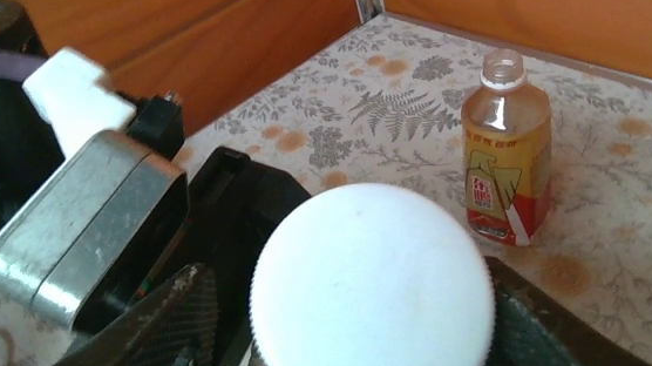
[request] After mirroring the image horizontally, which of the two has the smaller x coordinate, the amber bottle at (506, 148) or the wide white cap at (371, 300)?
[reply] The amber bottle.
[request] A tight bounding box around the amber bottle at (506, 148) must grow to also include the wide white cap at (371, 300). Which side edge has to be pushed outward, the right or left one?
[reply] Left.
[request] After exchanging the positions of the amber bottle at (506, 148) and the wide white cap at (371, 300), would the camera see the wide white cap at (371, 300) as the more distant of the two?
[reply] Yes.
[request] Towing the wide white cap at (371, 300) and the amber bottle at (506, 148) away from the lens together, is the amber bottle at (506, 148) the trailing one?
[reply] No.
